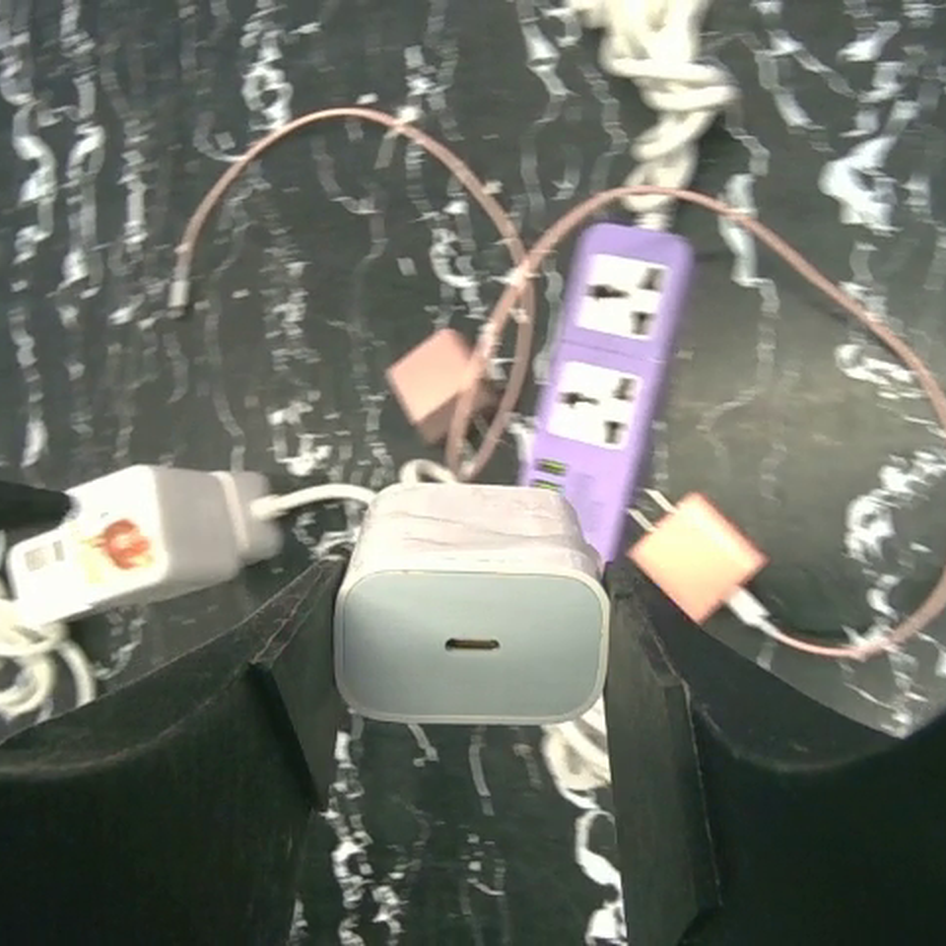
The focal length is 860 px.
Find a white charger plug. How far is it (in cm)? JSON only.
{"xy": [473, 606], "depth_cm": 12.9}
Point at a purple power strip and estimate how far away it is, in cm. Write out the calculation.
Location: (631, 267)
Endpoints: (549, 377), (658, 403)
Apparent size = √((658 − 549)² + (403 − 377)²) = 112 px
True size ≈ 5.1 cm
Depth = focal length × true size / apparent size = 860 × 5.1 / 112 = 39.2 cm
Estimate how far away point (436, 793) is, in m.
0.43
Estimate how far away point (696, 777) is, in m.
0.07
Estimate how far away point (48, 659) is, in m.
0.49
